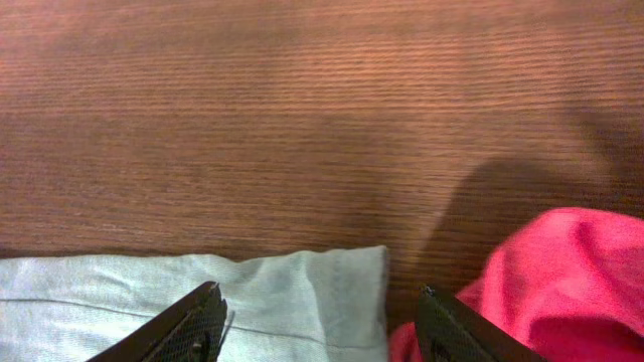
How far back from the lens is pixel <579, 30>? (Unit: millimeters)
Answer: 137
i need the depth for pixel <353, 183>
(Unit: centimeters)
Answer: 13.5
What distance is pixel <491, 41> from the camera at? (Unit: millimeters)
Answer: 141
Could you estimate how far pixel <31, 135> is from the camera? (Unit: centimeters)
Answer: 16.3
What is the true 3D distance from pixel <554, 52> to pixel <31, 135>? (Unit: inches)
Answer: 9.7
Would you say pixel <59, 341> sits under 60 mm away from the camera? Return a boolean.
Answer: False
